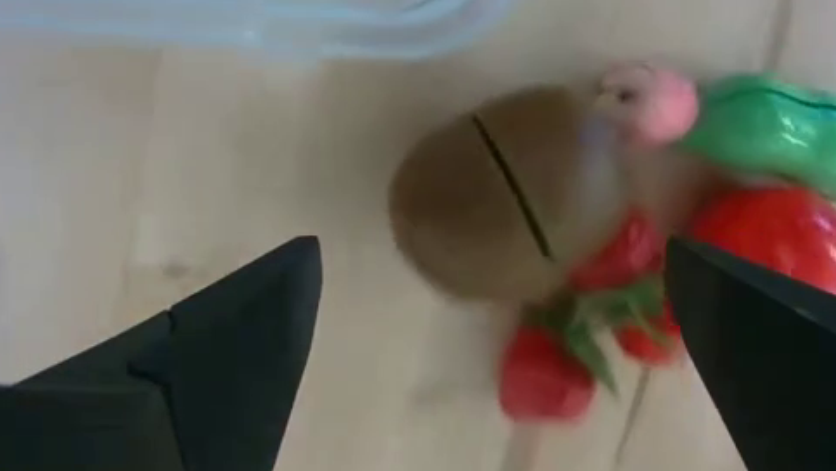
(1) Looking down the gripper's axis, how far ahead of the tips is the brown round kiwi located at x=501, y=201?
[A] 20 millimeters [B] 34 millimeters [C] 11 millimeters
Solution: B
